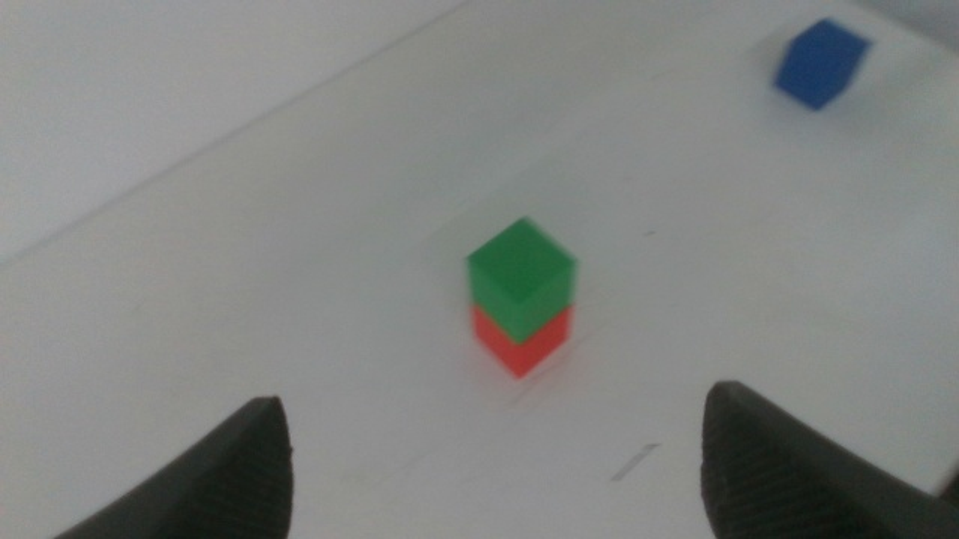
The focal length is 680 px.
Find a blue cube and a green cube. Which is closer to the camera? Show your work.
Blue cube: pixel (827, 50), depth ≈ 58.4 cm
Green cube: pixel (520, 267), depth ≈ 42.2 cm
Depths: 42.2 < 58.4
Closer: green cube
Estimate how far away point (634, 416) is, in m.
0.479
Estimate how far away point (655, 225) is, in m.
0.574
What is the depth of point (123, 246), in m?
0.611
